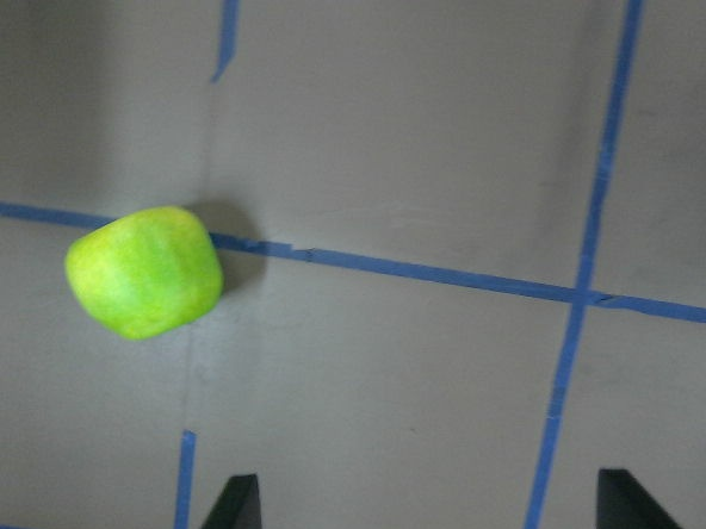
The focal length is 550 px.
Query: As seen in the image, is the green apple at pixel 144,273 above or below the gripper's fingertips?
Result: above
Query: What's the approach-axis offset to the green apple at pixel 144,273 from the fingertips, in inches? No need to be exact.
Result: 6 inches
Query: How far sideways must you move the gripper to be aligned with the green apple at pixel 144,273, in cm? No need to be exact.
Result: left: 14 centimeters
